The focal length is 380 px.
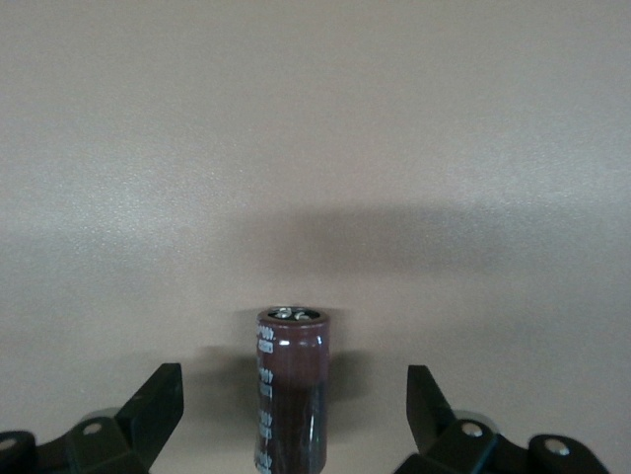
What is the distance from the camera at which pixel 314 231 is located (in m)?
0.168

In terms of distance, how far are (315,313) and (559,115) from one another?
0.142m

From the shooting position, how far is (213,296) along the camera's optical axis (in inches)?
6.59

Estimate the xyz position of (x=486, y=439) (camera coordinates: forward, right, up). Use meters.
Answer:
(0.100, 0.044, -0.052)

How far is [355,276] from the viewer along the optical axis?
0.559 ft

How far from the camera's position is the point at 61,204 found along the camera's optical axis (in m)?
0.162

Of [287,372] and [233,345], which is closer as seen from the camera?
[287,372]

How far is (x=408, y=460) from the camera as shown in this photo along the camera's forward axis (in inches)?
3.36

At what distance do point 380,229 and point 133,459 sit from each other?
122 millimetres

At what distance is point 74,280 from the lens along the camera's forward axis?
0.537 feet

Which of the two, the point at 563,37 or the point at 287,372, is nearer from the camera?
the point at 287,372

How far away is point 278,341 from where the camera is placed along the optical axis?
0.142 meters

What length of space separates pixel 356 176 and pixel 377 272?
0.043m

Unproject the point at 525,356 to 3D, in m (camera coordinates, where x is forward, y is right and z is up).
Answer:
(0.176, 0.096, -0.054)

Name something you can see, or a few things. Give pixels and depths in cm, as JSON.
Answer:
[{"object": "dark brown electrolytic capacitor", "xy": [292, 394], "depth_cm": 14.2}]

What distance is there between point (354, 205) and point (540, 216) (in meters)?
0.086

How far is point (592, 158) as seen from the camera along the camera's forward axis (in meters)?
0.174
